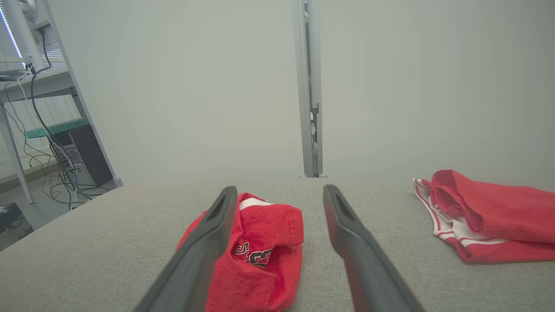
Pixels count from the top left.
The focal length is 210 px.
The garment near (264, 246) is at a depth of 0.220 m.
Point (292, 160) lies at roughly 0.803 m from the camera.
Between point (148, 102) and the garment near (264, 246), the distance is 0.879 m.
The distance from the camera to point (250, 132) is 0.795 m.
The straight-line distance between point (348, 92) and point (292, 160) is 0.297 m.
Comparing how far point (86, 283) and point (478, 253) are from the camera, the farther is point (86, 283).
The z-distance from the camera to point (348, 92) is 0.665 m.
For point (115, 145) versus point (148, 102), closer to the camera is point (148, 102).
